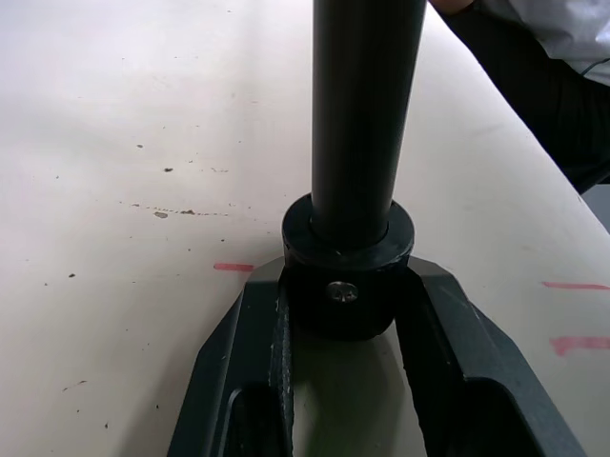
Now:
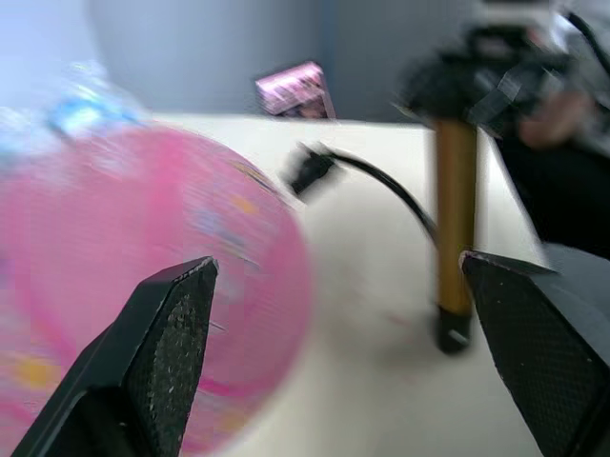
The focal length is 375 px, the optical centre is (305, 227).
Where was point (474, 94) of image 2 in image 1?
out of view
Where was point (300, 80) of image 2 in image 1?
out of view
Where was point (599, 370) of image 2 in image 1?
on the gripper
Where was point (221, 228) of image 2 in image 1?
out of view
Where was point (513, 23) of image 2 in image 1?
out of view
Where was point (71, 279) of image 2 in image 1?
out of view
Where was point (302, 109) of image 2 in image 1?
out of view
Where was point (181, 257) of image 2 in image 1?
out of view
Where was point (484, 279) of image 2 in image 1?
on the gripper
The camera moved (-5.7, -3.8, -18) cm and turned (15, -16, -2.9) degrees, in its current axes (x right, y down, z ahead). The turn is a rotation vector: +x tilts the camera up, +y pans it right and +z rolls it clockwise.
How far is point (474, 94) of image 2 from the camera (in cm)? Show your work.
Same point in image 1: out of view, so can't triangulate
Depth by eye: about 16.5 cm
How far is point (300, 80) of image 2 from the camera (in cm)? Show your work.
Same point in image 1: out of view, so can't triangulate
Depth by eye: about 102.4 cm
